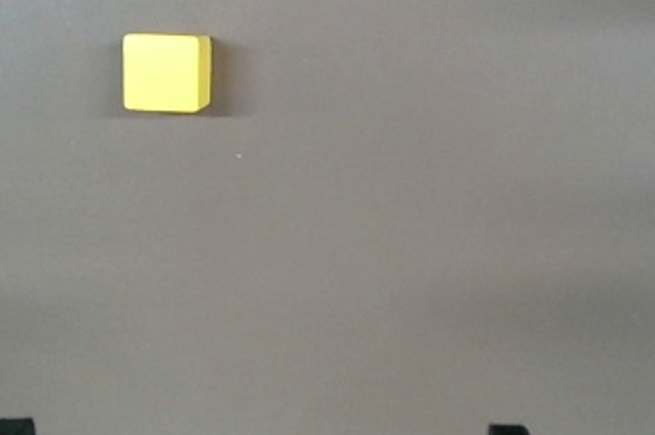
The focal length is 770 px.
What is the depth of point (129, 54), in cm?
49.6
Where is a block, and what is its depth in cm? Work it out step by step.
Pixel: (167, 74)
Endpoints: (168, 34), (168, 113)
Apparent span = 113 − 34 = 79 px
Physical span ≈ 5.1 cm
Depth = focal length × physical span ÷ apparent span = 770 × 5.1 ÷ 79 = 49.7 cm
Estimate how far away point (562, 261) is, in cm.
56.1
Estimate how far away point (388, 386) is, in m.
0.583
